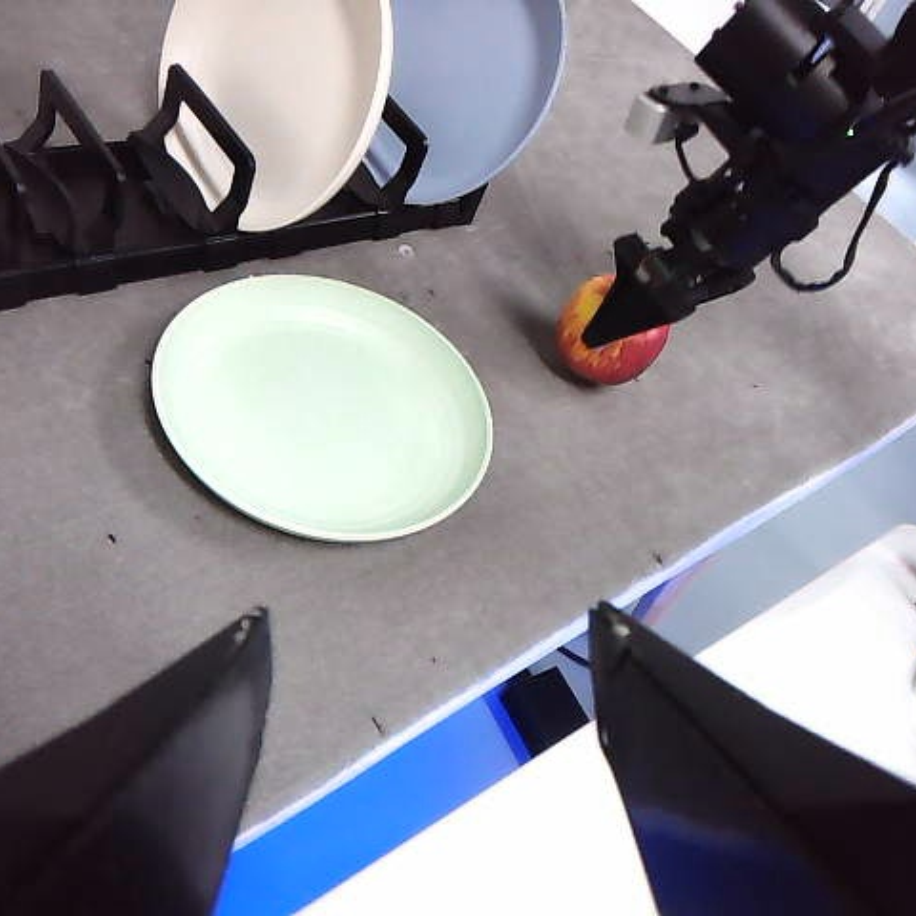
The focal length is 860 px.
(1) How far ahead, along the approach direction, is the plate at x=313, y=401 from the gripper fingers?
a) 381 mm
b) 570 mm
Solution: a) 381 mm
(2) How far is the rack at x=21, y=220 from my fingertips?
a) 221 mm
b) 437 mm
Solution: b) 437 mm
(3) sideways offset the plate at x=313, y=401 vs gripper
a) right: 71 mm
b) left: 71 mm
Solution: b) left: 71 mm
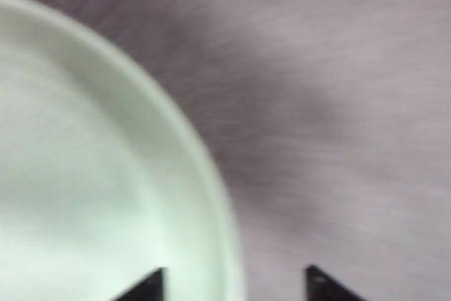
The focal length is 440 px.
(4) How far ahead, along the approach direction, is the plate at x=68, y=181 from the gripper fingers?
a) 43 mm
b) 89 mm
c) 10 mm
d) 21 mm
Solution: a) 43 mm
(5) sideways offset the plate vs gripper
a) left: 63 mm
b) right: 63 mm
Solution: a) left: 63 mm
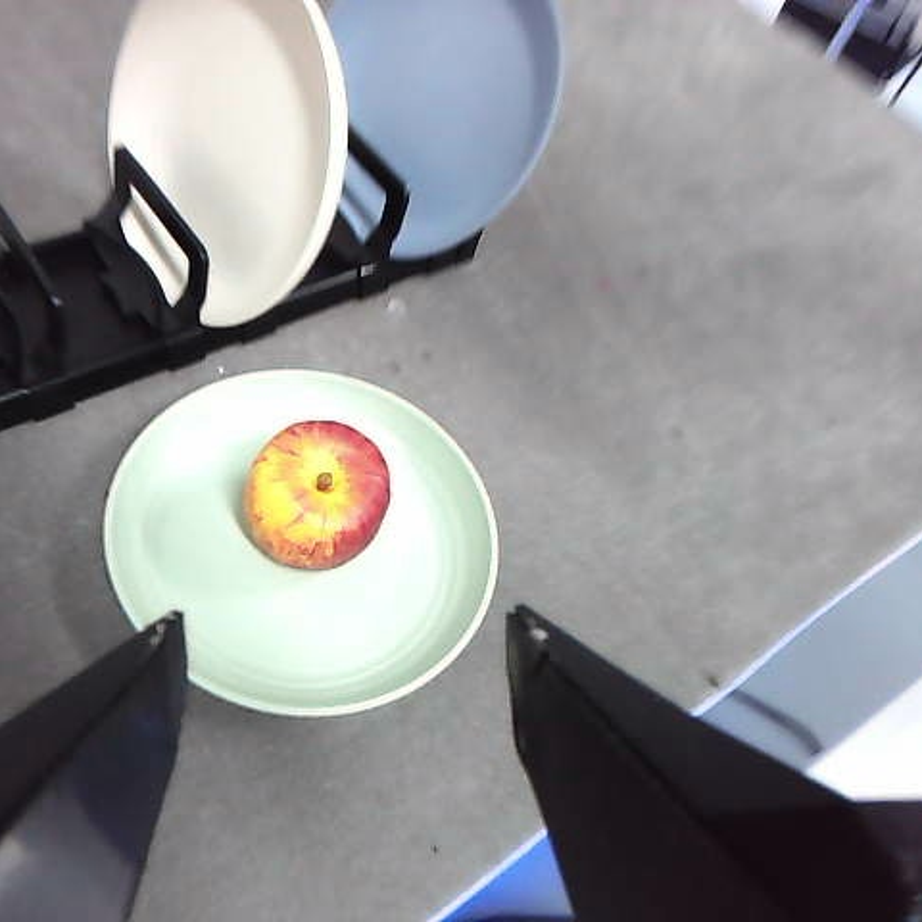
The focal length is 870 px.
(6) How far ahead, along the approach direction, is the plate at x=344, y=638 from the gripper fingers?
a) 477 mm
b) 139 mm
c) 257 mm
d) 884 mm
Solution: c) 257 mm
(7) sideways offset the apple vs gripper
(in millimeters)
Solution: Left: 13 mm.
